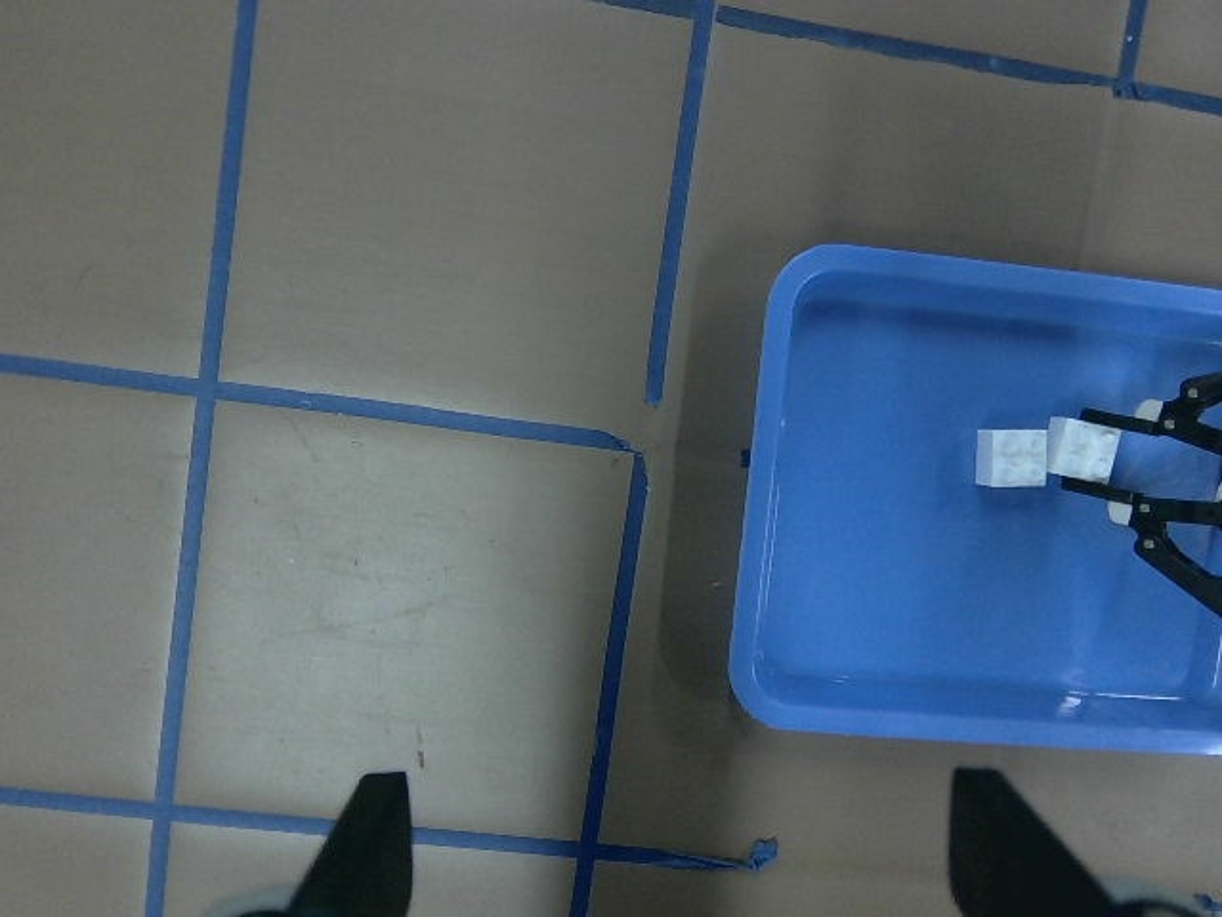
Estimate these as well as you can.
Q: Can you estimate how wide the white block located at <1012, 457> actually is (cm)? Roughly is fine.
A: 4
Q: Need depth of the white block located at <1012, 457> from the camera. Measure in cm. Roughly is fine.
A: 48
